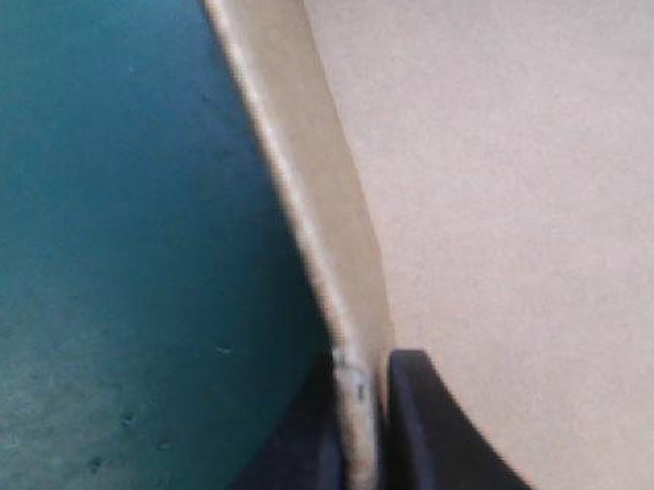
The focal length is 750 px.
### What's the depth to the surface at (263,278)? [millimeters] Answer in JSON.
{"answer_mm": 181}

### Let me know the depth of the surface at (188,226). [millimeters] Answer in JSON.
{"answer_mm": 179}

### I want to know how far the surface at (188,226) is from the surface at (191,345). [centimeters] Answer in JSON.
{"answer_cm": 2.8}

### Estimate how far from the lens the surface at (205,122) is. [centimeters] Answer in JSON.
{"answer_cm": 17.7}

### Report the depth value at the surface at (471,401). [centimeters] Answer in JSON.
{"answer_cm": 18.6}

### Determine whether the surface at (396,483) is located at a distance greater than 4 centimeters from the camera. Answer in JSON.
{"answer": true}

